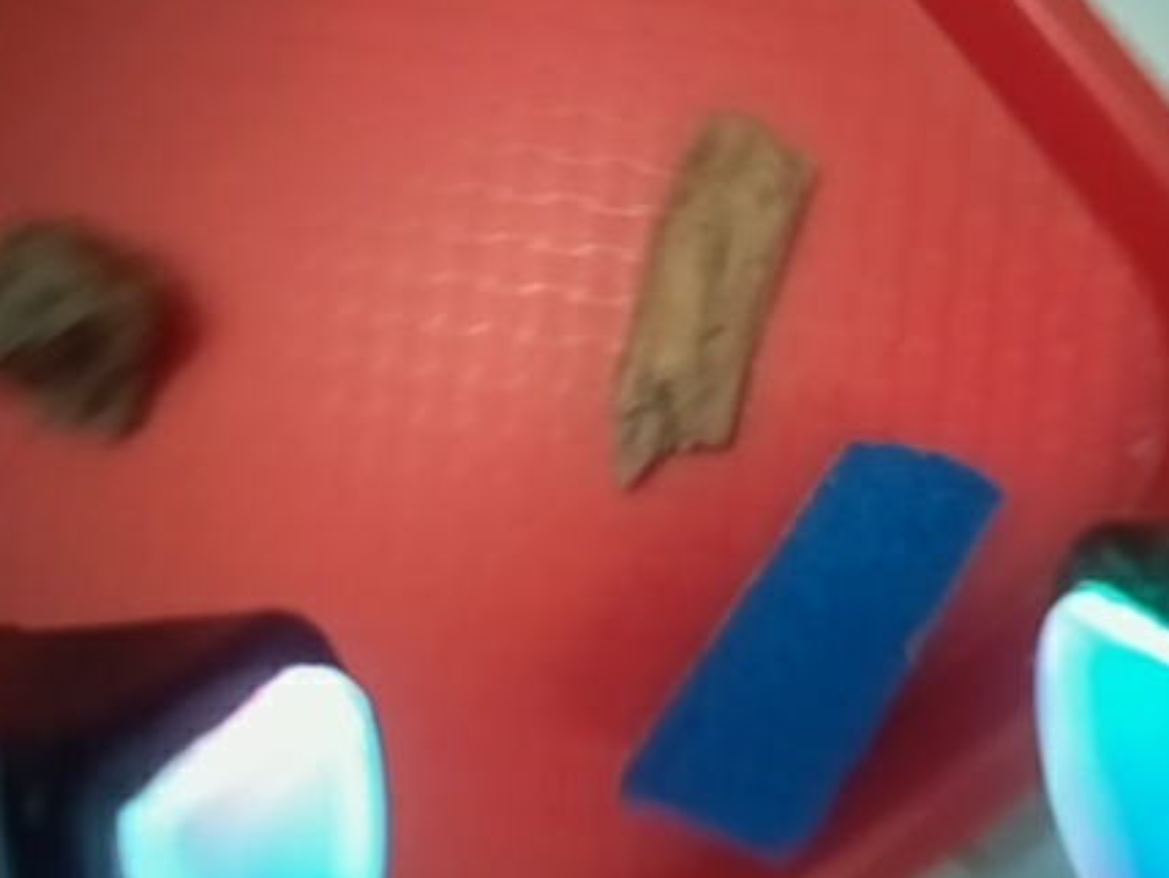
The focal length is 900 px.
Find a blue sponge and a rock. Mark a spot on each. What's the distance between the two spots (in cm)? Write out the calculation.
Blue sponge: at (813, 650), depth ≈ 13.9 cm
Rock: at (61, 323), depth ≈ 13.5 cm
Gap across the image ≈ 12.8 cm
Depth gap = 13.9 - 13.5 = 0.4 cm
Distance = √(gap across the image² + depth gap²) = √(12.8² + 0.4²) = 12.8 cm
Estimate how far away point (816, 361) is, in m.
0.16
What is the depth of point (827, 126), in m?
0.17
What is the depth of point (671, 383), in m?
0.15
